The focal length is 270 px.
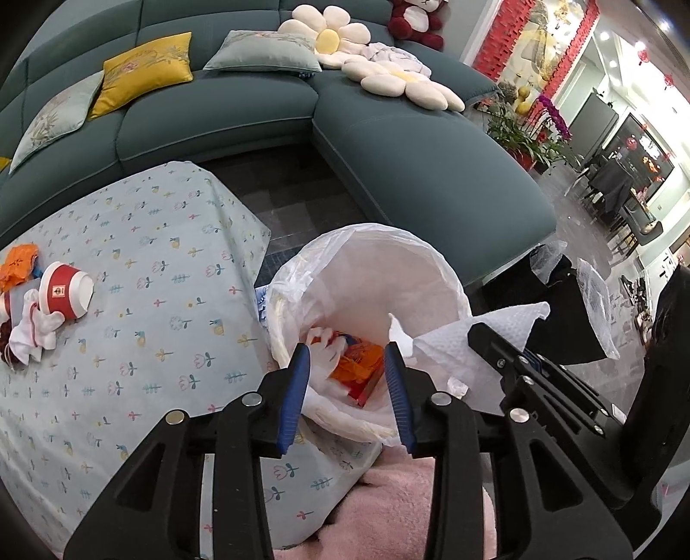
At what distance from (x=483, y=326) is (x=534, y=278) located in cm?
78.8

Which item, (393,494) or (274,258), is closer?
(393,494)

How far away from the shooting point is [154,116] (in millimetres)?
535

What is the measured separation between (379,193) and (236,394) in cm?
54.2

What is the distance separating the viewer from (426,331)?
0.395 meters

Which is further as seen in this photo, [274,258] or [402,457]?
[274,258]

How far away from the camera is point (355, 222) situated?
1.002m

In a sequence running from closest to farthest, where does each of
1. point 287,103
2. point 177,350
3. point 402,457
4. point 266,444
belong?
point 266,444
point 177,350
point 402,457
point 287,103

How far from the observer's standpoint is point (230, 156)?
103.4 centimetres

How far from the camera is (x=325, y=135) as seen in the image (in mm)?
751

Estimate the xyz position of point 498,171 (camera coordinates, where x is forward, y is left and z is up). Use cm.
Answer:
(69.8, -48.7, 34.7)

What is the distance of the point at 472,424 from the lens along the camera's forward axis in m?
0.062

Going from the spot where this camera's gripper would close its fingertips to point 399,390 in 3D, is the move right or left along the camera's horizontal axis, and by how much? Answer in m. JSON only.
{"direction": "right", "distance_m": 0.020}

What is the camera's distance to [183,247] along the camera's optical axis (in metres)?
0.294

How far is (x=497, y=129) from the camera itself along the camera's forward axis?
4.269ft

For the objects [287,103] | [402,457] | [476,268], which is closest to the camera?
[402,457]

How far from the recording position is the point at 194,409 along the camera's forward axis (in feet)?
0.678

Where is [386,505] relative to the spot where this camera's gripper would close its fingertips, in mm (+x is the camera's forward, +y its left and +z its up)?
(36, -35, -161)

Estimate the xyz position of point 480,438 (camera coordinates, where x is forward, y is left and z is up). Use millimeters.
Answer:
(62, -40, -48)

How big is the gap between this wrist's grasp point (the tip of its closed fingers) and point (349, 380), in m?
0.321

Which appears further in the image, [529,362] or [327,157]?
[327,157]

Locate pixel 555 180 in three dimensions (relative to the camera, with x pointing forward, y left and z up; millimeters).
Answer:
(2336, -2561, 1225)

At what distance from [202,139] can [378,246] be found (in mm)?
699

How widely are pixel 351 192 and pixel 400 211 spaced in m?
0.276

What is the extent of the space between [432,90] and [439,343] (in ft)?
3.081

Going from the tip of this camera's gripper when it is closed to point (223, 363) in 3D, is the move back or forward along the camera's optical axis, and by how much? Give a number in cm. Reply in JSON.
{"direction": "forward", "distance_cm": 10.9}

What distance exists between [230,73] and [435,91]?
0.744 meters
